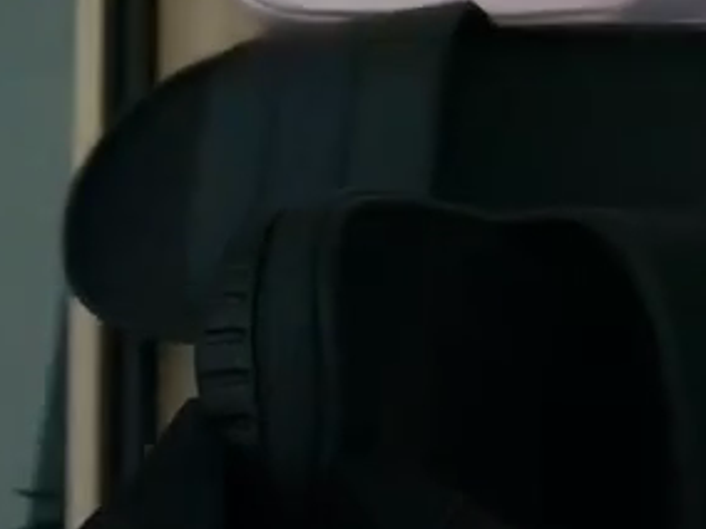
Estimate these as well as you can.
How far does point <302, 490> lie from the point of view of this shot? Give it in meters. The depth is 0.087 meters.
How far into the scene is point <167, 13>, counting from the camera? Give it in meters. About 0.308 meters from the camera.
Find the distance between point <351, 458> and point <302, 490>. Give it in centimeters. Roughly 0.7 centimeters.
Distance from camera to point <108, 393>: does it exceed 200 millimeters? yes
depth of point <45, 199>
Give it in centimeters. 116.8 centimeters or so.
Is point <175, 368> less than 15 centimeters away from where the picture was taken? no
